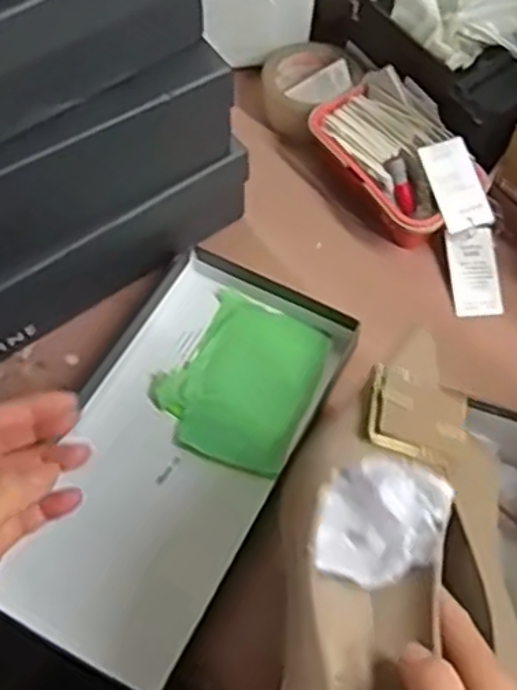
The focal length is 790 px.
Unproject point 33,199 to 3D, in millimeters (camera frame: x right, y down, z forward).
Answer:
(-157, -104, 562)

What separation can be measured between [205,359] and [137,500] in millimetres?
123

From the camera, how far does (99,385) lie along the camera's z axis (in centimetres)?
63.5

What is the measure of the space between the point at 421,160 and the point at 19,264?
13.15 inches

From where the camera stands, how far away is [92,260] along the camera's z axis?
2.055ft

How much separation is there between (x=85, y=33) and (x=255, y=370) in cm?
28.8

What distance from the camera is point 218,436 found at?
24.62 inches

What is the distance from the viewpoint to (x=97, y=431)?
2.038 feet

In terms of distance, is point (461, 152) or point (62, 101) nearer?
point (62, 101)

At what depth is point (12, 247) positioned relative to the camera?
576 millimetres

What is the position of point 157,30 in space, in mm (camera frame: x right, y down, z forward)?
(-69, -218, 534)

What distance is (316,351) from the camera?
658mm

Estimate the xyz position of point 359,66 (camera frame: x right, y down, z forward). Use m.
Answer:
(0.098, -0.273, 0.745)

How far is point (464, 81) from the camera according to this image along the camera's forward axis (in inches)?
24.23

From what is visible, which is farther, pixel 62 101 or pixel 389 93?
pixel 389 93

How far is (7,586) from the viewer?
1.831 feet

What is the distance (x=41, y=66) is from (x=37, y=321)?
222 millimetres

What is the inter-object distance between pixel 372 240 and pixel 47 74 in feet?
1.07

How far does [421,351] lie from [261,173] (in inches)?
13.65

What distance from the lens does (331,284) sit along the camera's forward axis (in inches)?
26.70

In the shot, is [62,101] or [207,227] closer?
[62,101]
